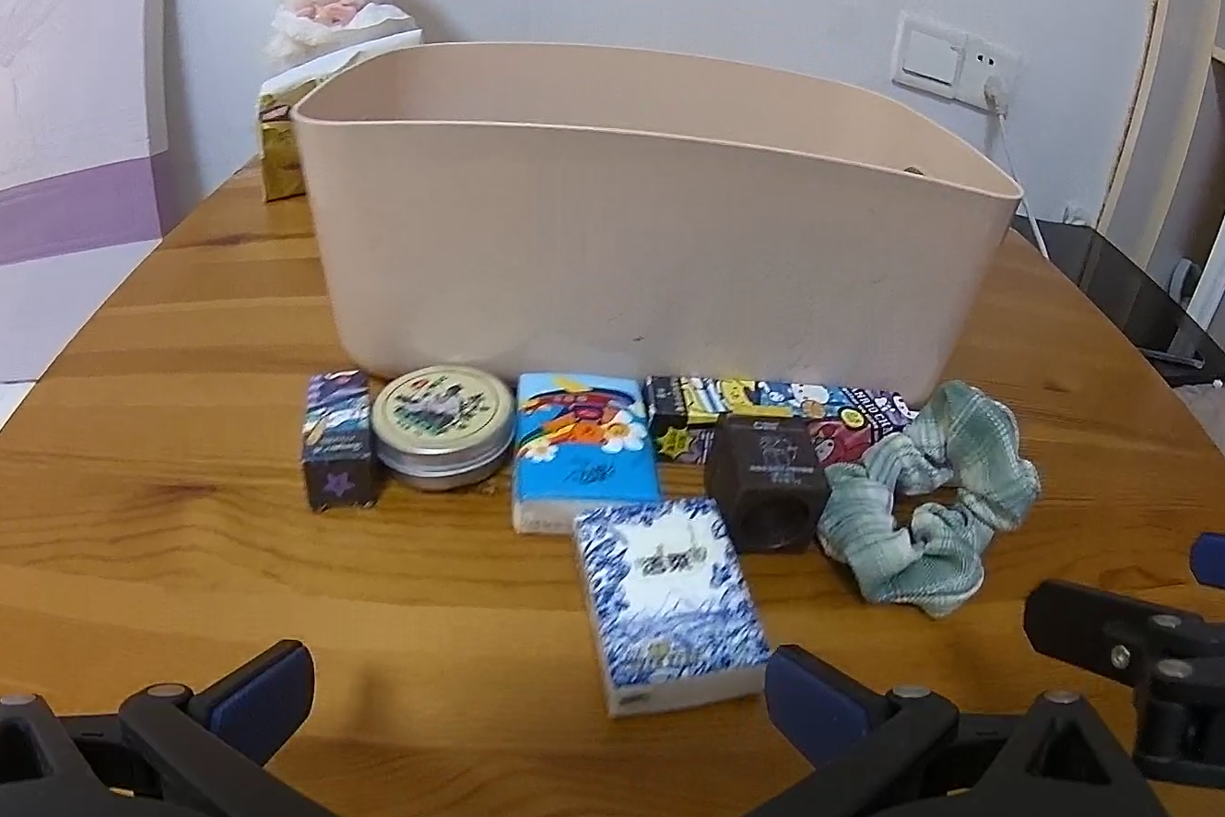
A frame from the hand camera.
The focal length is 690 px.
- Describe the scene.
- A large beige bin stands on a wooden table, with a row of small items in front of it. They include small boxes, a round tin, colourful packs and a green plaid scrunchie. Dark gripper fingers with blue pads reach in from the bottom edge, and a wall switch and socket are visible behind.
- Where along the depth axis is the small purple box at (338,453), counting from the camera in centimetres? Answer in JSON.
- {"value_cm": 22.3}
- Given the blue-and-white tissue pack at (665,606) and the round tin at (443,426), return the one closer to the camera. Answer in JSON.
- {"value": "blue-and-white tissue pack"}
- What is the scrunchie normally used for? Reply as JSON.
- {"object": "scrunchie", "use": "tying back hair"}
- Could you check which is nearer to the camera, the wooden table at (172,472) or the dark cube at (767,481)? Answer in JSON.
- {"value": "dark cube"}
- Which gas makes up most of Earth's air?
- Nitrogen
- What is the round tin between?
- A small dark box and a bright blue pack
